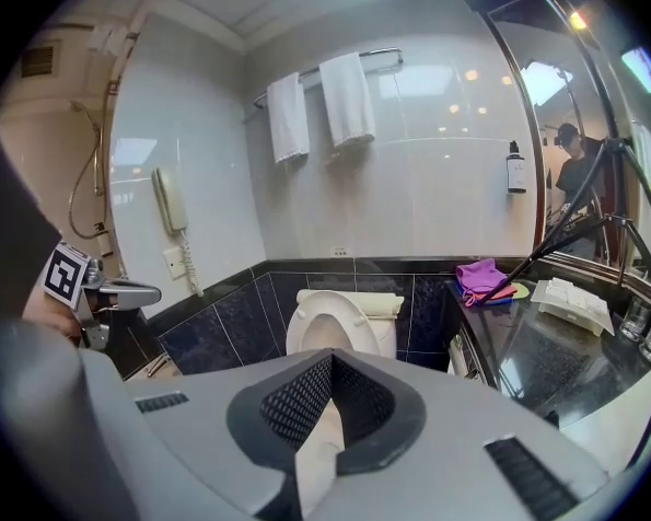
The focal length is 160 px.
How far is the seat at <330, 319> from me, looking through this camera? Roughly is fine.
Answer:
21in
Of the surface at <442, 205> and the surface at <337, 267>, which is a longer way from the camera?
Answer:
the surface at <337, 267>
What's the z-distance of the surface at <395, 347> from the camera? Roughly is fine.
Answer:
24in
